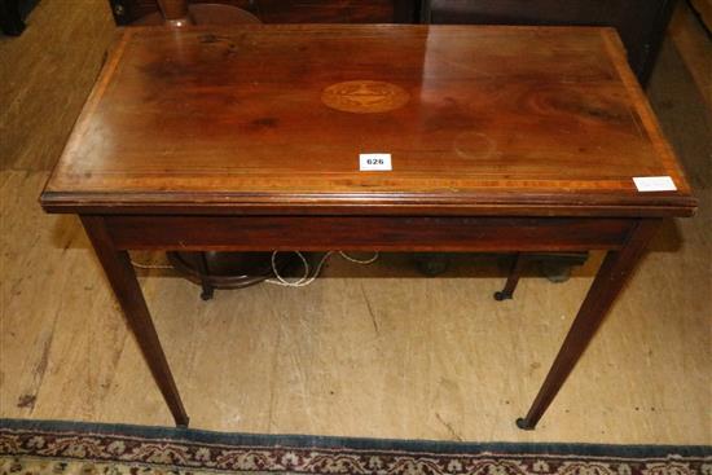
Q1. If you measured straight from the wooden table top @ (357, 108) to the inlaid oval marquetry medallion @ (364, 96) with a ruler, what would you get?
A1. 0.03 metres

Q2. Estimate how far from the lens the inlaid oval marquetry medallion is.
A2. 1.49 metres

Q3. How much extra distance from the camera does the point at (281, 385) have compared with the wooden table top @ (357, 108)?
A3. 0.42 metres

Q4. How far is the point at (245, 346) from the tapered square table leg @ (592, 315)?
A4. 0.78 metres

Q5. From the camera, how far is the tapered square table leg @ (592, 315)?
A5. 1.51 metres

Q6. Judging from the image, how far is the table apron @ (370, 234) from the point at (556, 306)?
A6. 0.81 metres

